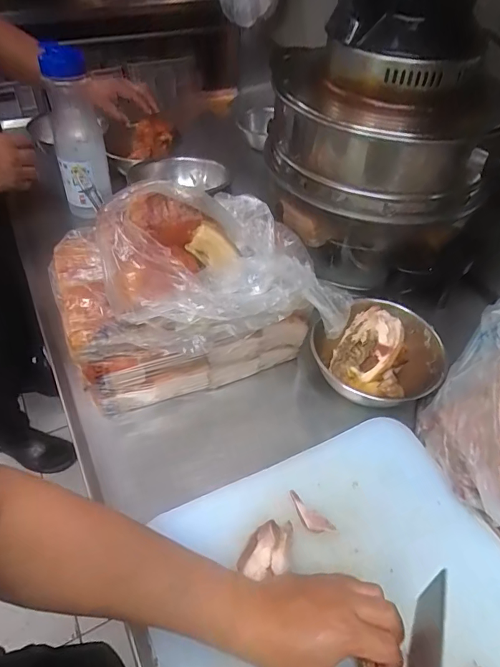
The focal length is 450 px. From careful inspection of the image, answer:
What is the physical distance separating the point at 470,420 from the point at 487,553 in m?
0.131

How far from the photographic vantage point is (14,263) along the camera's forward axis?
91.2 cm

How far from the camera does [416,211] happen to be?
1.863 feet

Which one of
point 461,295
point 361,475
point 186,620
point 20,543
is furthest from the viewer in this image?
point 461,295

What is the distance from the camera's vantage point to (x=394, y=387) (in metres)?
0.499

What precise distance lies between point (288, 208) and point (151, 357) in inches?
11.70

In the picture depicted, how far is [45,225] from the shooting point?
857 millimetres

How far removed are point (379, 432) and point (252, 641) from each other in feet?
0.867

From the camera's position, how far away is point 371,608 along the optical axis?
36.5cm

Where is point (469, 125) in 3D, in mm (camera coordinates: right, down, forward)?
(251, -237, 513)

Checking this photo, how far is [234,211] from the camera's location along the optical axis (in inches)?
20.68

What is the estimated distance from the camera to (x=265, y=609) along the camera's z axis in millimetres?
358

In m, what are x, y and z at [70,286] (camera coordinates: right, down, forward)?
(-0.203, -0.053, 0.507)

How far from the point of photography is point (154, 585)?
1.129 feet

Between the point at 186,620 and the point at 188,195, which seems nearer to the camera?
the point at 186,620

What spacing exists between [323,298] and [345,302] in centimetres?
2.5

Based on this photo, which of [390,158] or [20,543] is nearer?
[20,543]

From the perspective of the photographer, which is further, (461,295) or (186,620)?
(461,295)

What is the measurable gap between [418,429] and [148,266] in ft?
1.220

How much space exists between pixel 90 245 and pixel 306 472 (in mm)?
364

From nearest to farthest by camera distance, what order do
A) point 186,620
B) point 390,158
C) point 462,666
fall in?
point 186,620 < point 462,666 < point 390,158

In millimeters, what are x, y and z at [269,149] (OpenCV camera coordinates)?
(29, -275, 672)

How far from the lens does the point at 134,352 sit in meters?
0.506
